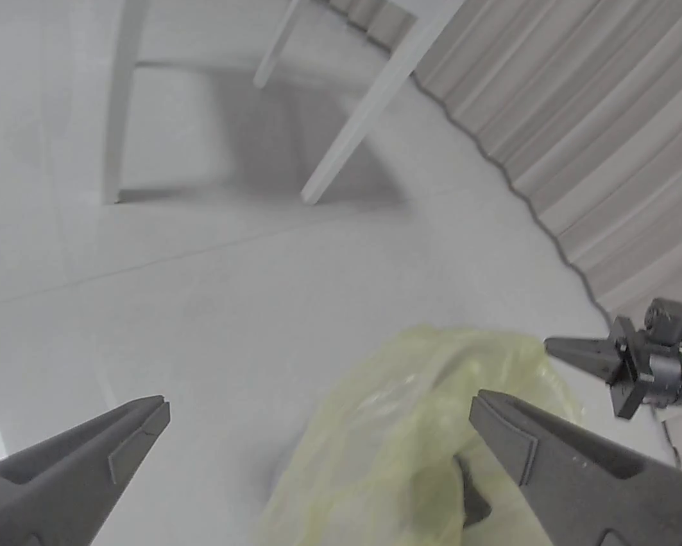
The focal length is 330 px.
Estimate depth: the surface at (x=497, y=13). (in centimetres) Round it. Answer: It's 111 cm away.
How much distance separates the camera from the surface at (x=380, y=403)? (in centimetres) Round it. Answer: About 18 cm from the camera.
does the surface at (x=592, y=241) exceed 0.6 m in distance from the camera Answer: Yep.
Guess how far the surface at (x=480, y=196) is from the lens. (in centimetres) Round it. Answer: Somewhere near 108 cm.
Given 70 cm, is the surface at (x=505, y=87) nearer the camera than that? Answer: Nope.
